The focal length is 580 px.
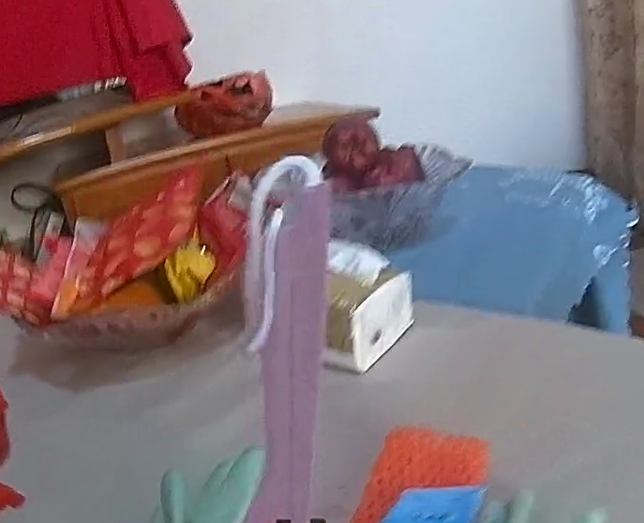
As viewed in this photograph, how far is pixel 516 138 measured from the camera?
2268mm

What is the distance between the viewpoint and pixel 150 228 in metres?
0.502

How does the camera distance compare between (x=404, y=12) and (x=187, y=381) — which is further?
(x=404, y=12)

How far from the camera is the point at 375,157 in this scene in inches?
27.19

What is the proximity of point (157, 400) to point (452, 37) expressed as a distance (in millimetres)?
1956

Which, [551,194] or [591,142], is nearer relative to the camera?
[551,194]

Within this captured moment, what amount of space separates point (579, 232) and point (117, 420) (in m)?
0.675

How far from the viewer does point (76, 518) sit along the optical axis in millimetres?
317

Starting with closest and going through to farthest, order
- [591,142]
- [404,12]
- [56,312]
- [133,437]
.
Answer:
[133,437], [56,312], [404,12], [591,142]

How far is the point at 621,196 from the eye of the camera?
87.41 inches

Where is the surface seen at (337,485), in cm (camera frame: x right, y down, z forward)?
(1.0, 13.3, 32.4)

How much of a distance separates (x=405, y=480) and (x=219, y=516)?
0.110 metres

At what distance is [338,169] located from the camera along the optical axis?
27.39 inches

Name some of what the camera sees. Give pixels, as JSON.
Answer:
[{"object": "orange net", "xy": [432, 460]}, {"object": "pink face mask", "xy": [292, 348]}, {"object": "glass fruit bowl", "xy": [390, 179]}]

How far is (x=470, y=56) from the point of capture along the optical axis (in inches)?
81.73

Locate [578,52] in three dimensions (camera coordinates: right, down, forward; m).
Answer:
(1.124, -0.993, 2.280)

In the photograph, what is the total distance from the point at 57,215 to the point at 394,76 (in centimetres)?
121.0

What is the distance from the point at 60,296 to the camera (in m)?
0.473
